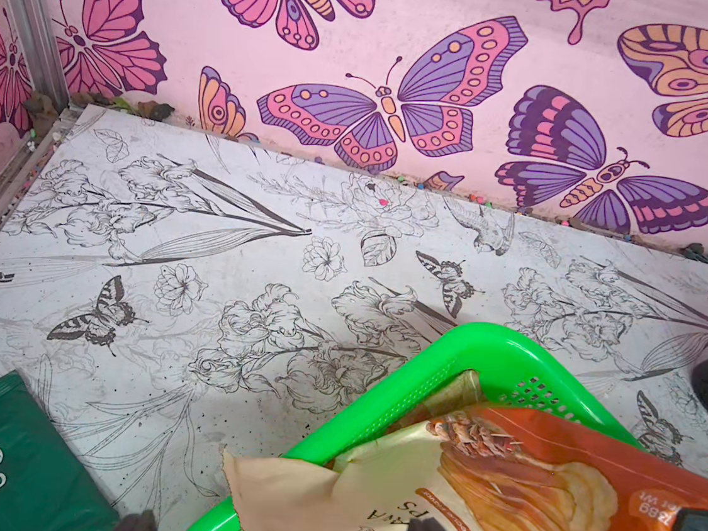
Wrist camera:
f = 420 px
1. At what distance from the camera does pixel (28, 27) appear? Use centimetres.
48.7 cm.
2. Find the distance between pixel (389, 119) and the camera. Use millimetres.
599 mm.
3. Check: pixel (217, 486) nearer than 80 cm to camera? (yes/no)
Yes.
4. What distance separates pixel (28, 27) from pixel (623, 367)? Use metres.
0.820 m.
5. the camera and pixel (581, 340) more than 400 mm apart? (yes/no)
Yes.
